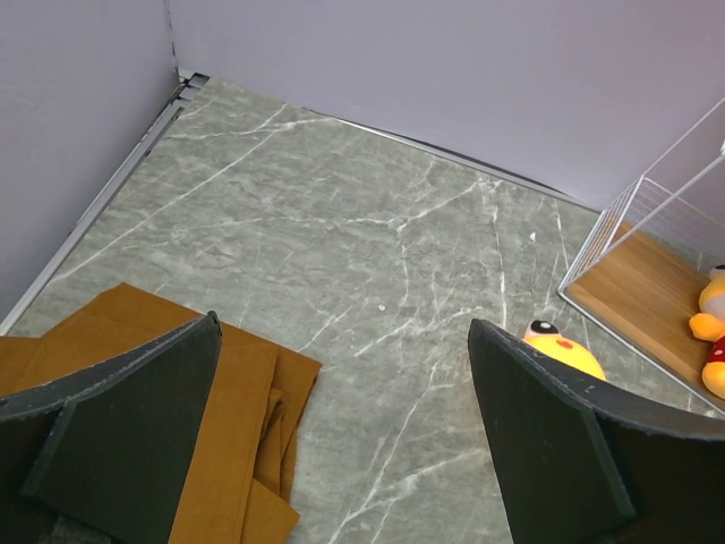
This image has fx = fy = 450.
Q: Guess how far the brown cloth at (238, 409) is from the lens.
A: 33.9 cm
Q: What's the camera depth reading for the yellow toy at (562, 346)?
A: 44.1 cm
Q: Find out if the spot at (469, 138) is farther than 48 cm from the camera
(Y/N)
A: Y
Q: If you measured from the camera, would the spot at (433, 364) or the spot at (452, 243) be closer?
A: the spot at (433, 364)
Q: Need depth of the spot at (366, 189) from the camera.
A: 58.3 cm
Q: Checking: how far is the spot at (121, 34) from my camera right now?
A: 48.7 cm
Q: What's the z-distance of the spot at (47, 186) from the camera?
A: 44.0 cm
